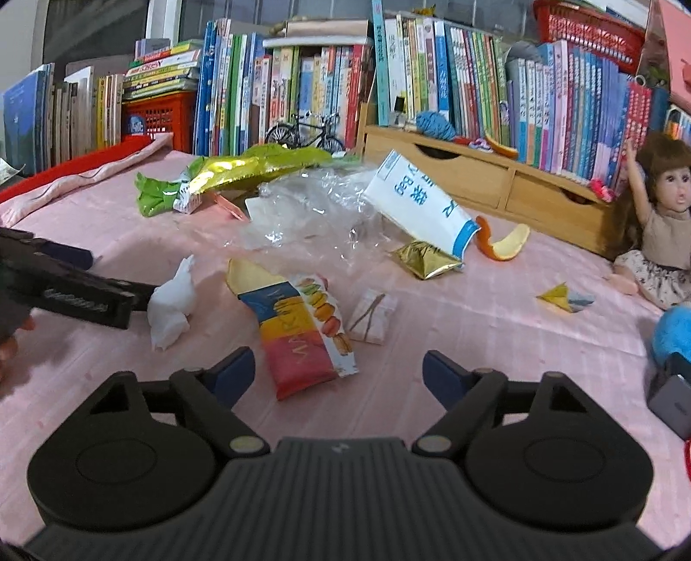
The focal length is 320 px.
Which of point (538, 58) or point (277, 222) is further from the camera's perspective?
point (538, 58)

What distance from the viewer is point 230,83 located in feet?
1.743

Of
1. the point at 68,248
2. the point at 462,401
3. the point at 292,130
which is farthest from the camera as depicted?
the point at 292,130

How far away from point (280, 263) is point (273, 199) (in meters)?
0.055

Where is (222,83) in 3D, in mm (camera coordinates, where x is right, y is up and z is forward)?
(-237, 383, 521)

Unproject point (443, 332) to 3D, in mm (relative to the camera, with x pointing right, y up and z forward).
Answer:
(71, -39, 216)

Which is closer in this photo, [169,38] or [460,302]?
[460,302]

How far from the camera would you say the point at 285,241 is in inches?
10.91

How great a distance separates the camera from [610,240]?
14.98 inches

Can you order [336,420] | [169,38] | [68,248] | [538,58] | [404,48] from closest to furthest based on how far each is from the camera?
[336,420] < [68,248] < [538,58] < [404,48] < [169,38]

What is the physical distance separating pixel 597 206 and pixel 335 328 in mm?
487

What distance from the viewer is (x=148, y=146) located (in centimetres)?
52.5

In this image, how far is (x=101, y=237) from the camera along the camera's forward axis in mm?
277

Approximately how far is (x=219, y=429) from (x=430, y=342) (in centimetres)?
17.0

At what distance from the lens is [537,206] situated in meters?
0.436

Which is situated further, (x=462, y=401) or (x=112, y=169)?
(x=112, y=169)

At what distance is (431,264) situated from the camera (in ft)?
0.860

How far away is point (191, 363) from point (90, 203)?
0.362 m

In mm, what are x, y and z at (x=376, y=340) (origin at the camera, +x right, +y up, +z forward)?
(22, -40, 200)

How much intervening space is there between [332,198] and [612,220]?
1.464ft

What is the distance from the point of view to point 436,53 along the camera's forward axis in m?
0.432

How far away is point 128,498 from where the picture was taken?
0.035 m

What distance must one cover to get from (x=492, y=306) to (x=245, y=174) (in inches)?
9.64
